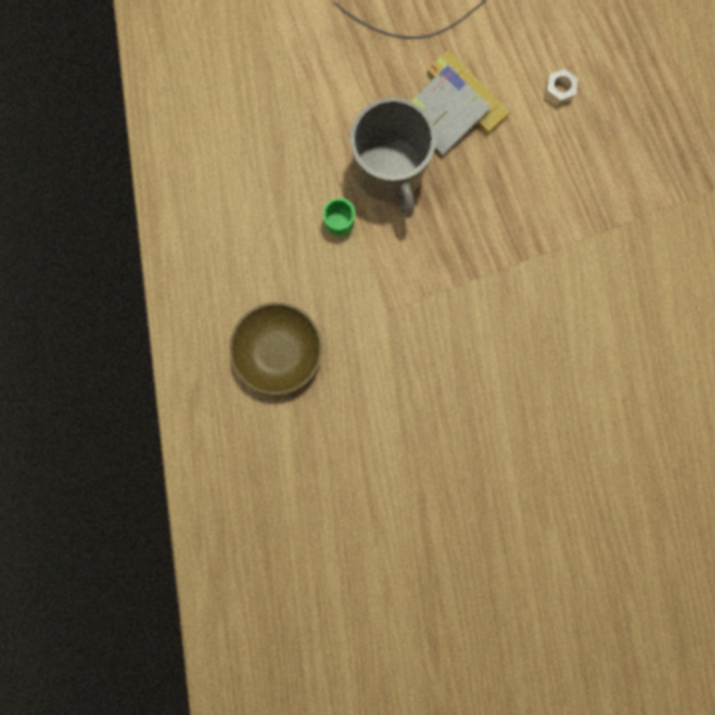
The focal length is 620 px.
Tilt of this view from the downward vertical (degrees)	5
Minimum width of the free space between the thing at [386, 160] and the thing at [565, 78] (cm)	15.8
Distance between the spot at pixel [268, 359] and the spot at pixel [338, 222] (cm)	17.4
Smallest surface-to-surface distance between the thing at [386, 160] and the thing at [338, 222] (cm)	2.6
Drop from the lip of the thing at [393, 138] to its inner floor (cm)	7.4
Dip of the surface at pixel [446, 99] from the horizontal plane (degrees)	12
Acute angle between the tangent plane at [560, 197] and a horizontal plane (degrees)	0
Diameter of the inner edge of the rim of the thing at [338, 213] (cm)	3.0
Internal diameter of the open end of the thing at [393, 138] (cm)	7.9
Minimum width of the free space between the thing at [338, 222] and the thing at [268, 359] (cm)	9.4
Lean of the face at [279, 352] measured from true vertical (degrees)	90
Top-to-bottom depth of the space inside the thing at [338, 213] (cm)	2.6
